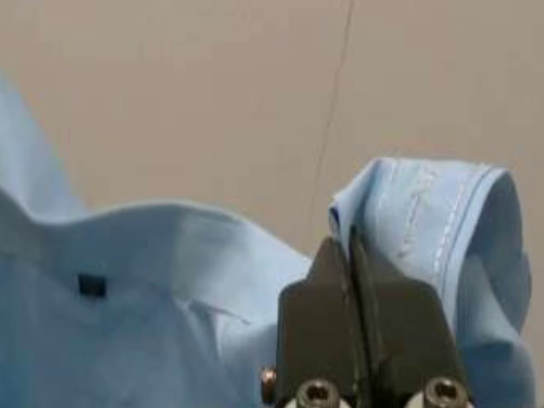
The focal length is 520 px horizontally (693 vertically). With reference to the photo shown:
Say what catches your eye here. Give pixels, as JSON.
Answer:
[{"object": "folded hem", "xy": [438, 233]}]

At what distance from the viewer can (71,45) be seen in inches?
33.36

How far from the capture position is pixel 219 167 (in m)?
0.720

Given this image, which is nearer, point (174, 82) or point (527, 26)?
point (527, 26)

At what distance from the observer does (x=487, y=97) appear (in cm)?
56.7

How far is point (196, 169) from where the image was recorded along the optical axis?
0.736 metres

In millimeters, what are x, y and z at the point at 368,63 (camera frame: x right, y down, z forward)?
(115, -124, 630)

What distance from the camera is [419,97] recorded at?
0.601m

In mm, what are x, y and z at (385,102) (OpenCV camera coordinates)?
(135, -89, 619)

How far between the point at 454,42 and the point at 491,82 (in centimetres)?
5.3

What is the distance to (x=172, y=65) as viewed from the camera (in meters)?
0.758

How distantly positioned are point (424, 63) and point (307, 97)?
0.146 m

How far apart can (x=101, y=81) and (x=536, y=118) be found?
1.984 ft

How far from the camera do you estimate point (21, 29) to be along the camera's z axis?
90.0cm

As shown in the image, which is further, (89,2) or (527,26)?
(89,2)

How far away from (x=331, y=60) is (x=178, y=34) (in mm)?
231

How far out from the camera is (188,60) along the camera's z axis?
2.446 ft
